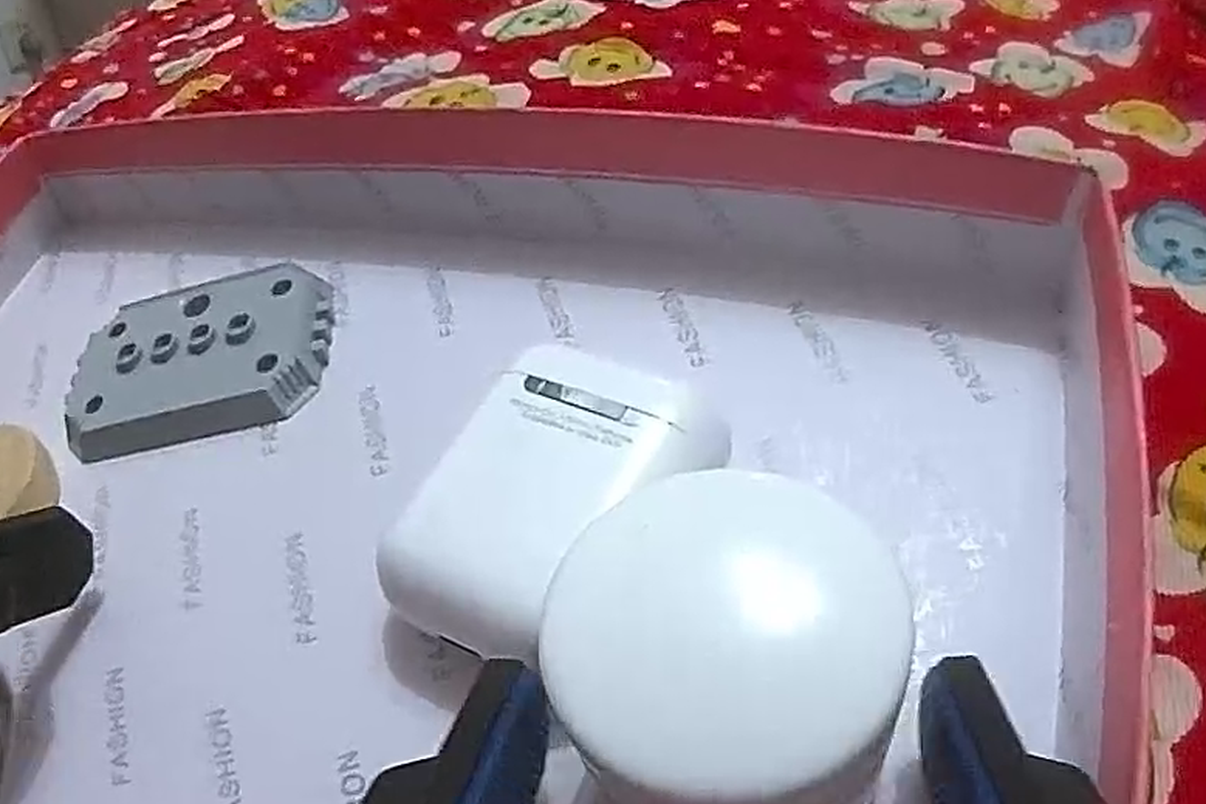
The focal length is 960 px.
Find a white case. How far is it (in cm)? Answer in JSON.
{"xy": [541, 485], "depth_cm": 13.8}
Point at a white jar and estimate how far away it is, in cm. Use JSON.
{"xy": [726, 637], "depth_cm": 9.8}
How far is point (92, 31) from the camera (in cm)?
115.3
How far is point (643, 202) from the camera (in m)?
0.19
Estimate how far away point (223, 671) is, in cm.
14.2
